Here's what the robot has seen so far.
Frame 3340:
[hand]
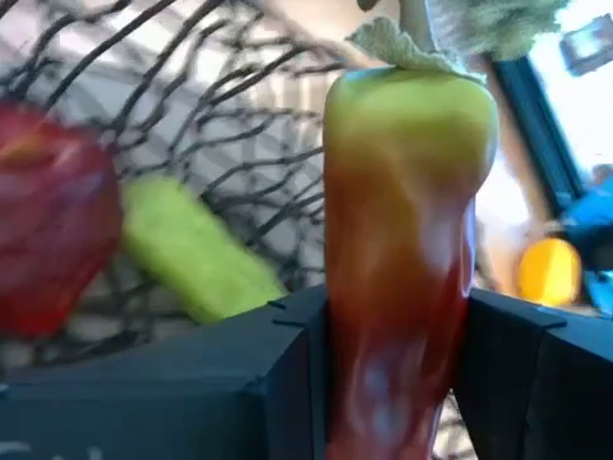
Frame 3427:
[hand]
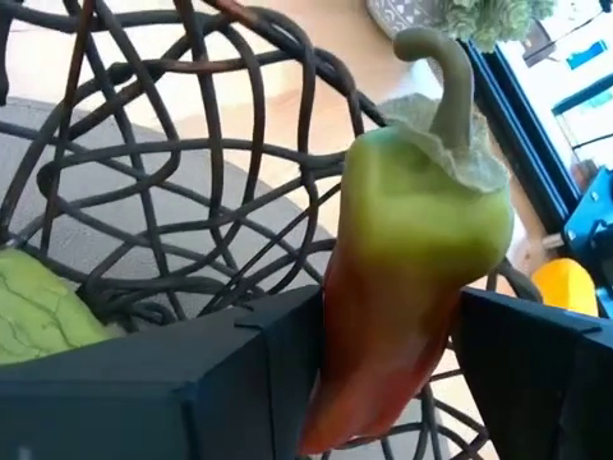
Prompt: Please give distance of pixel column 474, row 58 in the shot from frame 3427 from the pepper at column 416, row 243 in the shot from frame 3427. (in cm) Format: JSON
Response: {"answer_cm": 38.0}

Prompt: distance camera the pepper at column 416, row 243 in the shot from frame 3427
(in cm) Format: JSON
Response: {"answer_cm": 7.4}

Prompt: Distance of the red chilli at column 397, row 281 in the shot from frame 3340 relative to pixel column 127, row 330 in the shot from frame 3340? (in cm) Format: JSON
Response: {"answer_cm": 18.5}

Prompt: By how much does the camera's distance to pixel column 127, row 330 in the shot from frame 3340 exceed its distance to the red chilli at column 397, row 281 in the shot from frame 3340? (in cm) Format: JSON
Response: {"answer_cm": 14.3}

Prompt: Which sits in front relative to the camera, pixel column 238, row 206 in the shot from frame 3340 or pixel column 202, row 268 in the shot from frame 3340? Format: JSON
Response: {"answer": "pixel column 202, row 268 in the shot from frame 3340"}

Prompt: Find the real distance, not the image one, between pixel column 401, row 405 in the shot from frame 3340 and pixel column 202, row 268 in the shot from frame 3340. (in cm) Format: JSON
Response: {"answer_cm": 13.8}

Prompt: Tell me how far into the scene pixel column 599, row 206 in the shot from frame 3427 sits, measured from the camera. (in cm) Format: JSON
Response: {"answer_cm": 41.1}

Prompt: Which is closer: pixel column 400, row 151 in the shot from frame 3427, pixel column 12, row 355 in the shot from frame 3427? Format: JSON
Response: {"answer": "pixel column 400, row 151 in the shot from frame 3427"}

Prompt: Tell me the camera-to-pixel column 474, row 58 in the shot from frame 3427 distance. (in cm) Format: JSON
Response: {"answer_cm": 38.4}

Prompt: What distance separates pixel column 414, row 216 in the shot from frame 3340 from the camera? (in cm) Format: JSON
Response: {"answer_cm": 7.5}

